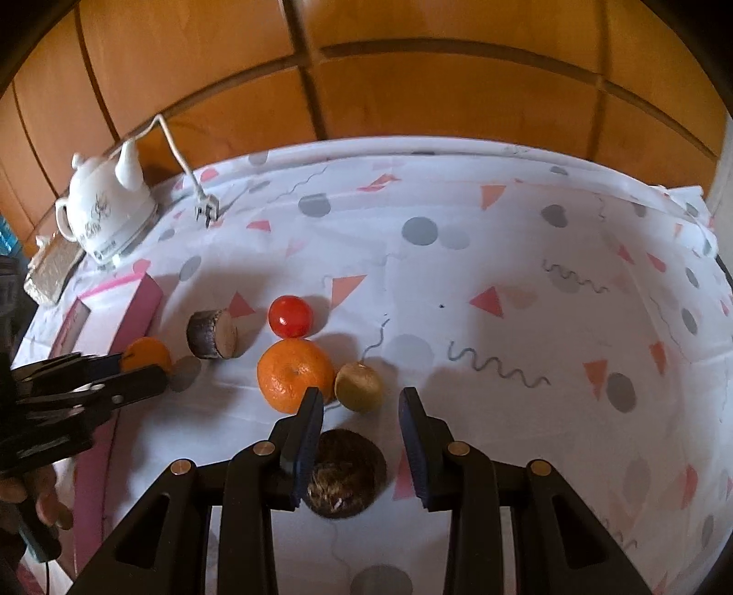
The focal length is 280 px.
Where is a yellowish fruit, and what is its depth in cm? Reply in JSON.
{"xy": [358, 387], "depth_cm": 13.7}
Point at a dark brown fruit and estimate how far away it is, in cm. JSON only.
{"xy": [346, 473], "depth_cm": 10.9}
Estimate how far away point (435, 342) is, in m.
0.17
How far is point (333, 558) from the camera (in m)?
0.10
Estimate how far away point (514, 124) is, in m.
0.26
